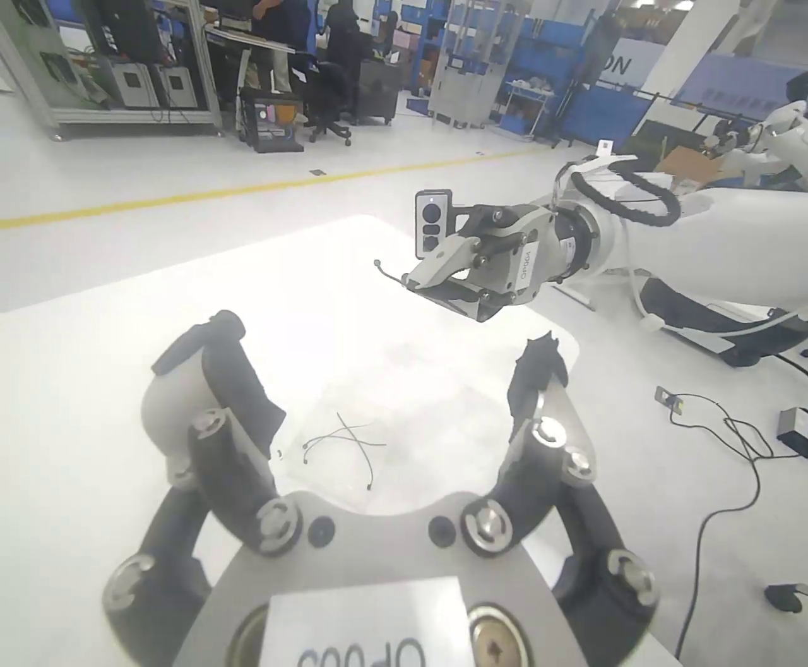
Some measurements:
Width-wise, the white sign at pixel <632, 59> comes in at 0.63 meters.
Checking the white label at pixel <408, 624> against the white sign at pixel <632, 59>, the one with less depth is the white label.
